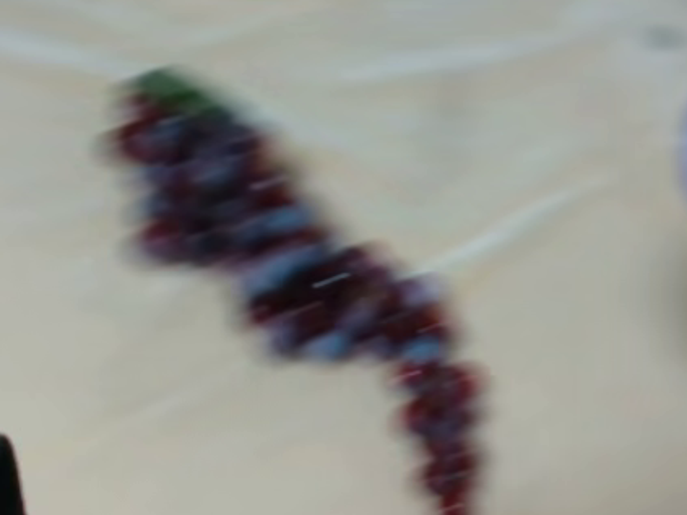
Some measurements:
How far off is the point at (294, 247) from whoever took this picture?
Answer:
46.6 cm
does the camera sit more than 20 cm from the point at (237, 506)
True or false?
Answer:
true
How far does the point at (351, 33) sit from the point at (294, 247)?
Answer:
17.9 cm
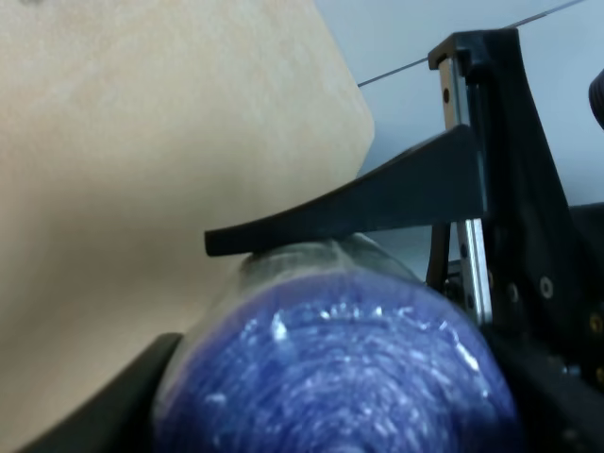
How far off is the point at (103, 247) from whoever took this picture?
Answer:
27.9 cm
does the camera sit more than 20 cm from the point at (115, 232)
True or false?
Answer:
true
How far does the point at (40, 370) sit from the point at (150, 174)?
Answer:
11.4 cm
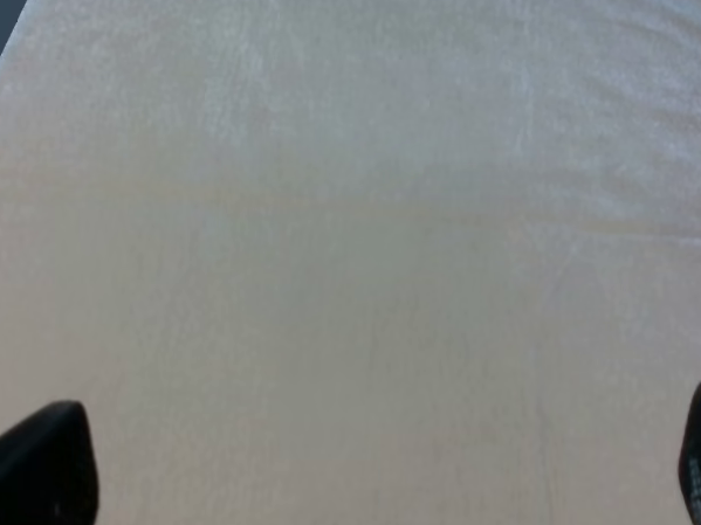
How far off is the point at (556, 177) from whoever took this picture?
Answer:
46.3 cm
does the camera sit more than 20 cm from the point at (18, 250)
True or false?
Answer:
true
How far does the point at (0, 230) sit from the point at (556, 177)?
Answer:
34.5 cm
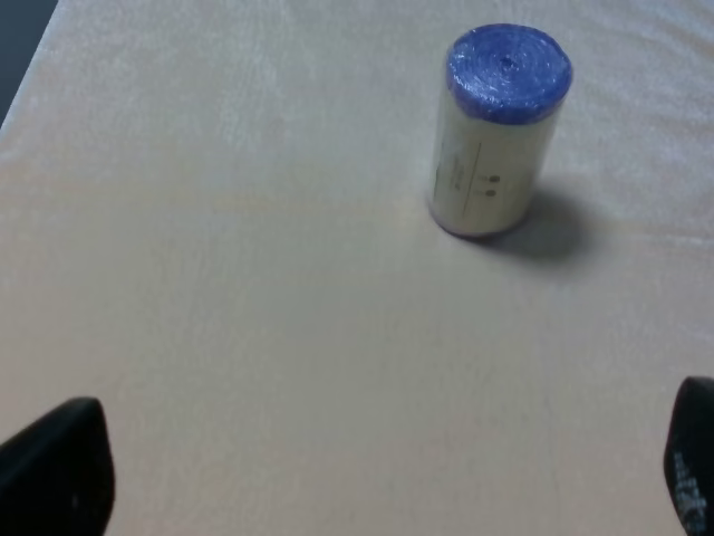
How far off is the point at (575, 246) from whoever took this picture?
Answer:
43.5 cm
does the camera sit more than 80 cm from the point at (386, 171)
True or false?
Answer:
false
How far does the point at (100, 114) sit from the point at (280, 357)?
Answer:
23.3 cm
